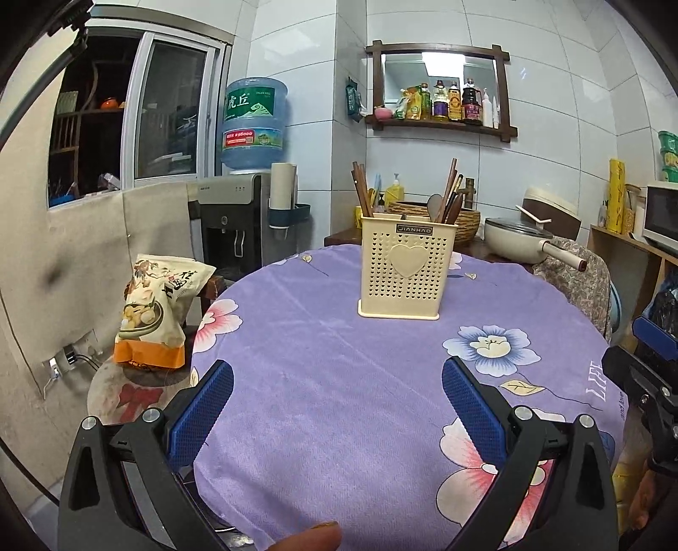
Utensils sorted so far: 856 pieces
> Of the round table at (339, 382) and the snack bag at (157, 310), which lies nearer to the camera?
The round table.
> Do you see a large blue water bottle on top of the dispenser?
Yes, there is one.
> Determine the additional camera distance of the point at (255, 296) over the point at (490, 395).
381 mm.
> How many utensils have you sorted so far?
I have sorted 856 pieces so far.
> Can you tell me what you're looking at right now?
I see a tiled room with a table under a purple floral cloth, a cream utensil holder on it, and a water dispenser, a pan and a mirror with a shelf of bottles behind.
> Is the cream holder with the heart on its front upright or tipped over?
Upright
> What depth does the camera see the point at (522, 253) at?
707 mm.
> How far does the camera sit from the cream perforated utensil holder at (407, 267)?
366 mm.
